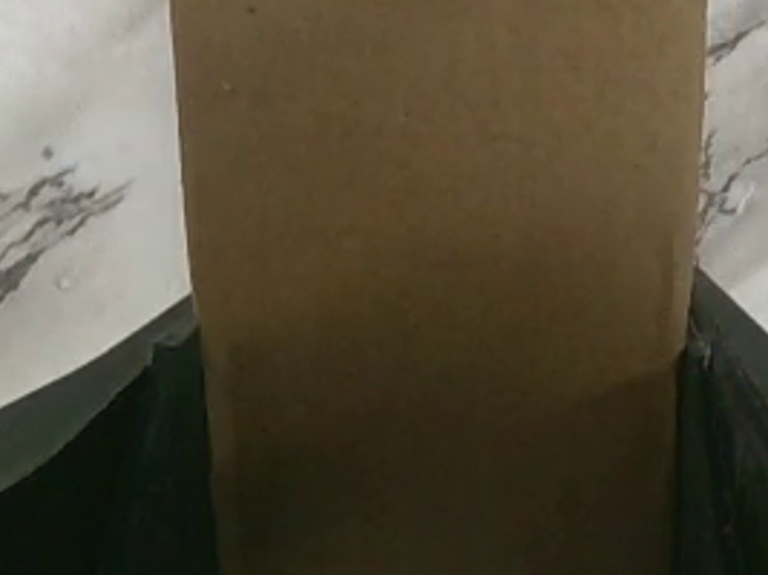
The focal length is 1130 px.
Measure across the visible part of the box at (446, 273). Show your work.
Real size ≈ 4.9 cm
Edge pixels: (191, 273), (691, 273)
Apparent size = 691 - 191 = 500 px
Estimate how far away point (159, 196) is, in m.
0.200
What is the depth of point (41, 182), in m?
0.196
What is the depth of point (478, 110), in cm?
10.3
